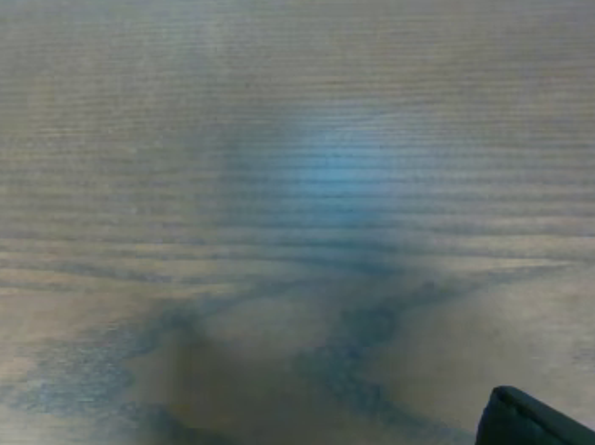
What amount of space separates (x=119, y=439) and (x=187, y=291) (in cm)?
5.9

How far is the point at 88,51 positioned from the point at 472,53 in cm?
18.7

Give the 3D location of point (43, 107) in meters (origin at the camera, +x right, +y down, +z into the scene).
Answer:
(-0.121, -0.055, 0.247)

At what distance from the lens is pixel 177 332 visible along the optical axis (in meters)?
0.20

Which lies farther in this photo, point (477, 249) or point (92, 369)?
point (477, 249)

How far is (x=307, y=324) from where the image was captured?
21.1 centimetres

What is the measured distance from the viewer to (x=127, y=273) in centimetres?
21.4

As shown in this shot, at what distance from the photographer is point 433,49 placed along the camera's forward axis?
27.7 centimetres

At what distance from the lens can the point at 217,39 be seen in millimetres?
272

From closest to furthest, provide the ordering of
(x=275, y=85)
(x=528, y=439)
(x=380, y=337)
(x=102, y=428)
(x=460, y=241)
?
(x=528, y=439) < (x=102, y=428) < (x=380, y=337) < (x=460, y=241) < (x=275, y=85)

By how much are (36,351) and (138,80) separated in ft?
0.44

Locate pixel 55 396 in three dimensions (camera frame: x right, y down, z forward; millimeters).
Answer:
(-88, 64, 191)

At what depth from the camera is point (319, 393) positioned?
0.20 m

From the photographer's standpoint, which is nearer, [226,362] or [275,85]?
[226,362]

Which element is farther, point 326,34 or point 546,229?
point 326,34

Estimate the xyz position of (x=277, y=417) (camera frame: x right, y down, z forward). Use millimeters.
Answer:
(-8, 69, 195)

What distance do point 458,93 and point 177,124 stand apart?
130 millimetres

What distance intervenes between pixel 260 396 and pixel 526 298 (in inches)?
4.26

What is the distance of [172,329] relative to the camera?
0.674ft

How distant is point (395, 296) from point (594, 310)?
0.07 m

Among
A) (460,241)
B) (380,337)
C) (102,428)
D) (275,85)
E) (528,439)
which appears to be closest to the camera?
(528,439)

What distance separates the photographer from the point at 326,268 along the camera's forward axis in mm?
222

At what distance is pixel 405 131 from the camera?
25.4cm
